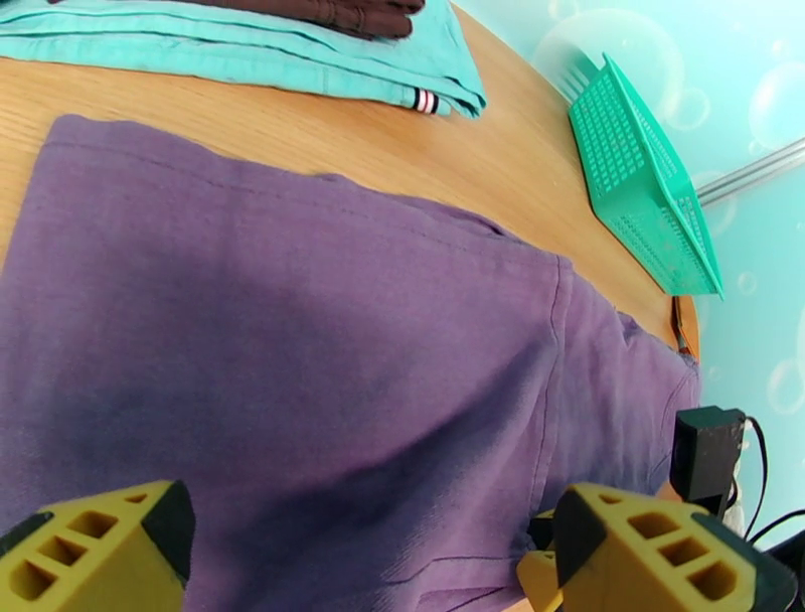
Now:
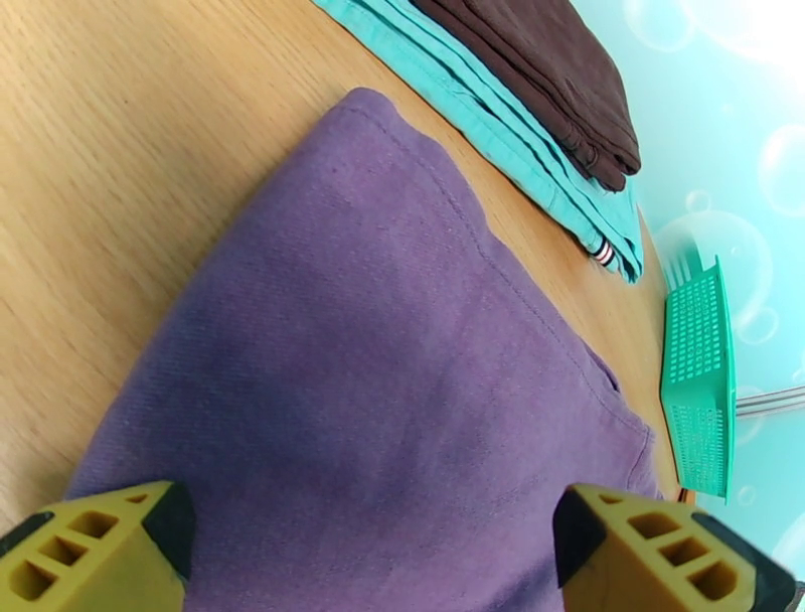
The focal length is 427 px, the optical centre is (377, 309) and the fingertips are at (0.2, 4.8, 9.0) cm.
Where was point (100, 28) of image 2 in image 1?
out of view
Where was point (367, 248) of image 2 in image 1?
[85, 249]
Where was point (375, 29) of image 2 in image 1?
[79, 44]
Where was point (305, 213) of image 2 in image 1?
[28, 256]
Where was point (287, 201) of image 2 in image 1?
[17, 253]
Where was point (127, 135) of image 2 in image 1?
out of view
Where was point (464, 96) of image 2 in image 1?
[180, 44]
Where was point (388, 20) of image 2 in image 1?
[85, 31]
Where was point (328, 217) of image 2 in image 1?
[46, 246]
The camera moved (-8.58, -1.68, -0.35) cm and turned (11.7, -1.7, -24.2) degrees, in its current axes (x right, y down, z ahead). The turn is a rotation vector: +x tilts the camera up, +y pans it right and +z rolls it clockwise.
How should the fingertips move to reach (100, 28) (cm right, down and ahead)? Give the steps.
Match in image 1: out of view, so can't triangulate
Depth by eye ≈ 9.6 cm
Right of the camera ≈ -9.9 cm
Down from the camera ≈ -10.0 cm
From the fingertips = (right, down, depth) − fingertips = (-9.9, -10.0, 9.6) − (0.2, 4.8, 9.0) = (-10.1, -14.8, 0.6) cm
Would closing now pinch that exact spot? no
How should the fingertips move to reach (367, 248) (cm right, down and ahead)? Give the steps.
Match in image 1: (85, 249)
Lens distortion: too large to triangulate
Depth by eye ≈ 14.1 cm
Right of the camera = (x − centre x) × depth ÷ focal length = (367 − 377) × 14.1 ÷ 427 = -0.3 cm
Down from the camera = (y − centre y) × depth ÷ focal length = (248 − 309) × 14.1 ÷ 427 = -2.0 cm
From the fingertips = (right, down, depth) − fingertips = (-0.3, -2.0, 14.1) − (0.2, 4.8, 9.0) = (-0.5, -6.8, 5.1) cm
Would closing now pinch that exact spot? no
